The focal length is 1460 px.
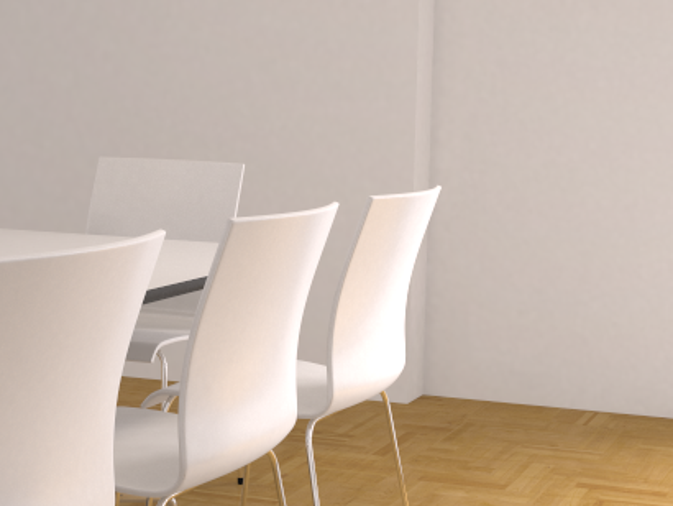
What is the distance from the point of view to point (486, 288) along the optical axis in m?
5.46

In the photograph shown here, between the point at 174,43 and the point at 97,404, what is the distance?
362 centimetres

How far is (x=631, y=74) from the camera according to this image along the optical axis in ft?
17.0

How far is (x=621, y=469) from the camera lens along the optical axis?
14.8 feet

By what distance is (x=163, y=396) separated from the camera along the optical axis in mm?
3335

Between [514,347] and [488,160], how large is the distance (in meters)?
0.71

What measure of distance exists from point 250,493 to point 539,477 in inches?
34.6

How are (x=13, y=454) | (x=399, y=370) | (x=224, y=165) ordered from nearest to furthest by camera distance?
(x=13, y=454) → (x=399, y=370) → (x=224, y=165)

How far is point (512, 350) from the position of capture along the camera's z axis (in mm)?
5440

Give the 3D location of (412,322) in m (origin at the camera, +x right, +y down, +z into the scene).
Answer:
(0.29, 0.26, 5.42)

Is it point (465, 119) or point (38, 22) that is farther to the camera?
point (38, 22)

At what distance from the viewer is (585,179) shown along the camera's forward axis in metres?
5.28

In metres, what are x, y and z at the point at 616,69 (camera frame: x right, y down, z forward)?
(1.01, -0.66, 5.20)

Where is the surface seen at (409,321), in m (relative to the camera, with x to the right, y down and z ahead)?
(0.27, 0.25, 5.39)

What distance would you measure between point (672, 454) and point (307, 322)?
1512mm

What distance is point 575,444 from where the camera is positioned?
483 centimetres

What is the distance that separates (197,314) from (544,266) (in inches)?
121

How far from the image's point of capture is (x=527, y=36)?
5.31m

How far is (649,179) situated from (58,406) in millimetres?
3517

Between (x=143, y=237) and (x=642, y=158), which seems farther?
(x=642, y=158)

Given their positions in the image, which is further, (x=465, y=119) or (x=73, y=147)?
(x=73, y=147)

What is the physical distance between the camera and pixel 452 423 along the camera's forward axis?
16.8 ft

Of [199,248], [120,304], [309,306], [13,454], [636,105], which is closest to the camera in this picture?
[13,454]
